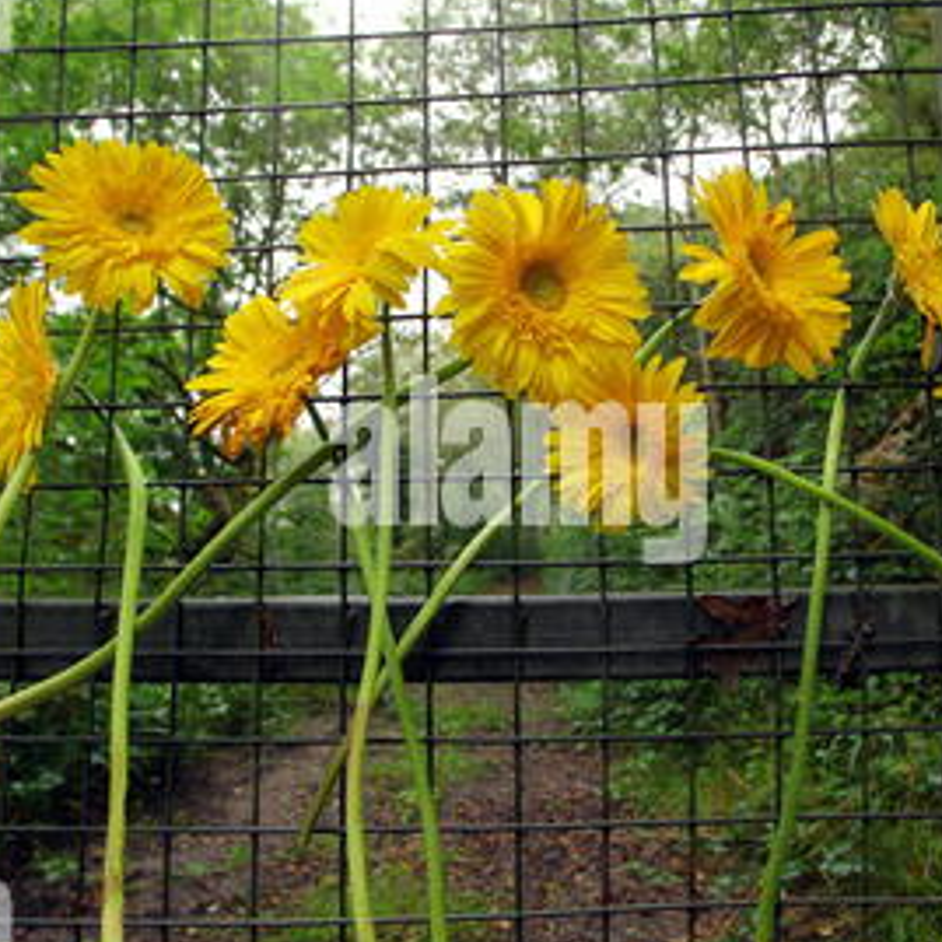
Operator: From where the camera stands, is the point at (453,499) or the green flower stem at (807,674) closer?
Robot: The green flower stem at (807,674)
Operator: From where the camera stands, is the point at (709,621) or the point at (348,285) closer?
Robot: The point at (348,285)
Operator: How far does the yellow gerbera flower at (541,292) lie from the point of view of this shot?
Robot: Approximately 46.1 cm
